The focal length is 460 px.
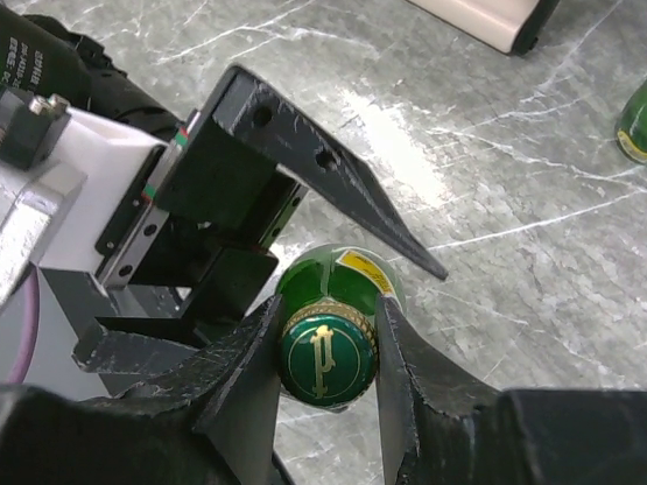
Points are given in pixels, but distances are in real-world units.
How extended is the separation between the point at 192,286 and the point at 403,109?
0.304m

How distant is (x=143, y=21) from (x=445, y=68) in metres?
0.348

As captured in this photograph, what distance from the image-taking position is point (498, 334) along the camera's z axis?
0.403m

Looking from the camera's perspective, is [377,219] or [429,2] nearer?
[377,219]

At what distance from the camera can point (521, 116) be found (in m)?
0.418

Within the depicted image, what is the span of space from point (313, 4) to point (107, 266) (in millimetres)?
404

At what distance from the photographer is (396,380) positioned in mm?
79

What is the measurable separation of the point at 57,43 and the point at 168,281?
0.372ft

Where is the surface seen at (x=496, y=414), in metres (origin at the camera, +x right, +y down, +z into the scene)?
(0.012, 0.012, 0.032)

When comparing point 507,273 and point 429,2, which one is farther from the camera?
point 429,2

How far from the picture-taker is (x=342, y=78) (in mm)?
467

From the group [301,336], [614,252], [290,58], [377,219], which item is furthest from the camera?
[290,58]

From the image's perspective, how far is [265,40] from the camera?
1.618 feet

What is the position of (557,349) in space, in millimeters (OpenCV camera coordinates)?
(206, 94, 390)

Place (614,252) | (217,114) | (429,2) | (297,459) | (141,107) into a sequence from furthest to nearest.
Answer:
(429,2) → (614,252) → (141,107) → (217,114) → (297,459)

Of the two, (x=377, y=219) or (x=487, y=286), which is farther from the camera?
(x=487, y=286)

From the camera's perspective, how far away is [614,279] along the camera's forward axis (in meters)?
0.384

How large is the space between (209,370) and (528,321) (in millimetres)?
372

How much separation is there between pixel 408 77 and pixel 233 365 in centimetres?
41.7

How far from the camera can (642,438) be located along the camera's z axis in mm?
33

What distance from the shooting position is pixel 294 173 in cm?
18.0

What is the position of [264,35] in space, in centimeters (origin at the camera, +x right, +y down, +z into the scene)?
(-6.3, -22.1, 49.4)

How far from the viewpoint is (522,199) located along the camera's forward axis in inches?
16.15
